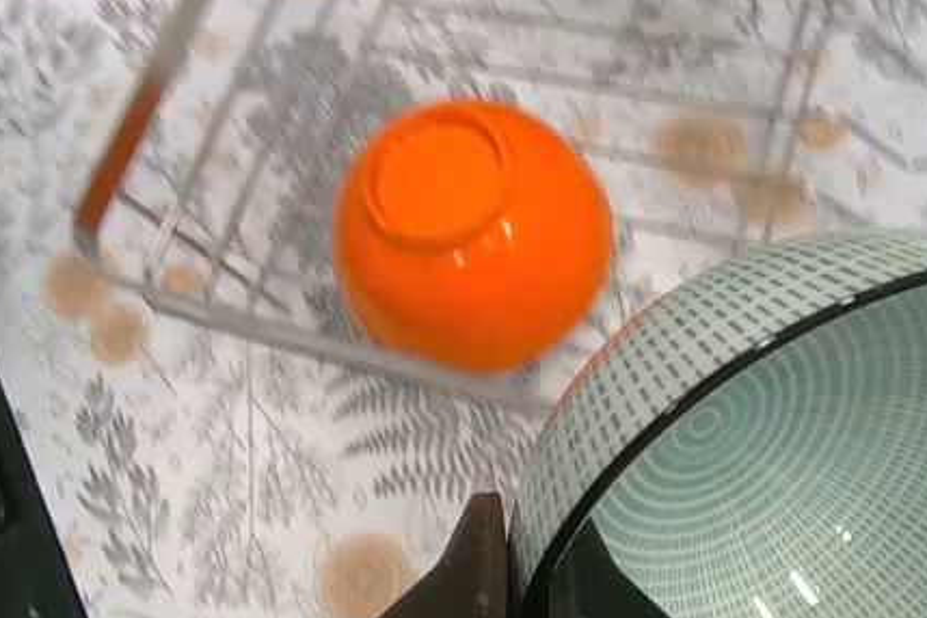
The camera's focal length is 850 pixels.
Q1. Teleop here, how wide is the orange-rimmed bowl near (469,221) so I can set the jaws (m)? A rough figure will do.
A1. 0.10 m

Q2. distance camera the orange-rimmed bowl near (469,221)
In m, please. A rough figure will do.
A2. 0.30 m.

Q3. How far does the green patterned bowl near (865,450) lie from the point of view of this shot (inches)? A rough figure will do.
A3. 7 in or so.

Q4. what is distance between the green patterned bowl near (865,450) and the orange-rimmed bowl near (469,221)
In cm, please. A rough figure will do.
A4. roughly 17 cm

